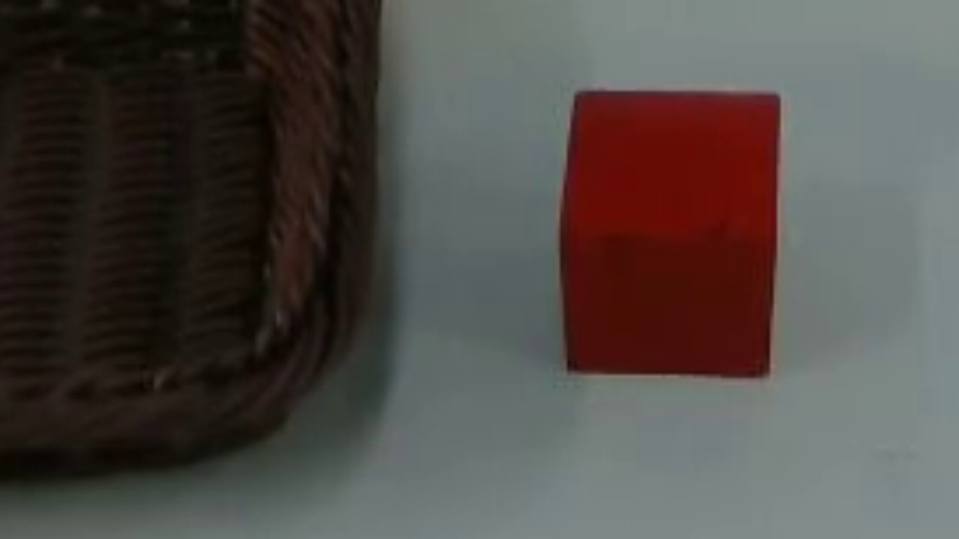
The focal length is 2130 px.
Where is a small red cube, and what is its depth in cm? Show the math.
Position in the image: (673, 169)
Endpoints: (665, 371), (673, 95)
Size in pixels = √((673 - 665)² + (371 - 95)²) = 276 px
Actual size ≈ 6.5 cm
Depth = focal length × actual size / size in pixels = 2130 × 6.5 / 276 = 50.2 cm
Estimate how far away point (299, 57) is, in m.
0.525
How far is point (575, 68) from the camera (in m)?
0.585
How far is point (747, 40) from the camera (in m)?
0.591
